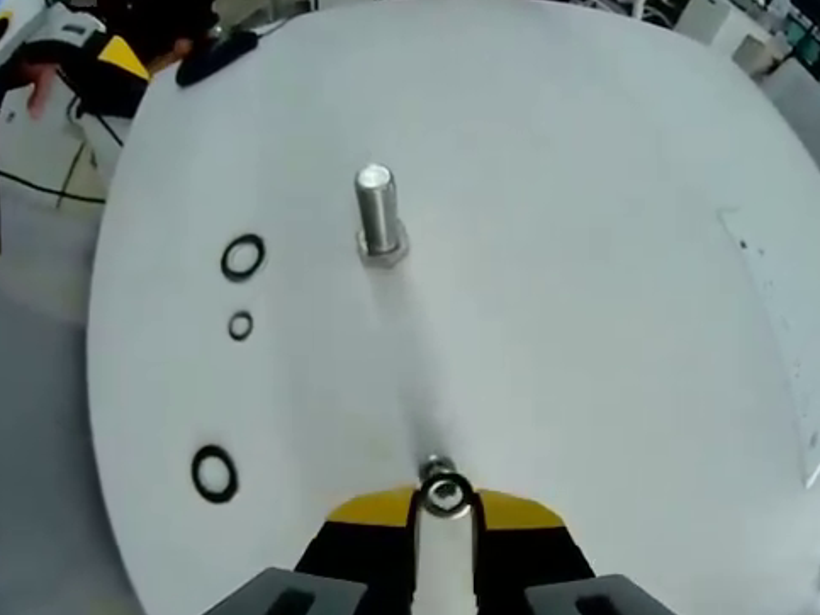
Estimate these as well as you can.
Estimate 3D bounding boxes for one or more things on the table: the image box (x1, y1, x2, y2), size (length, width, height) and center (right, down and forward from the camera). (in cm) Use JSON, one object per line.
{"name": "silver metal bolt", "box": [355, 163, 407, 268], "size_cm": [2.4, 2.3, 6.5], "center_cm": [-1.5, -4.4, 18.9]}

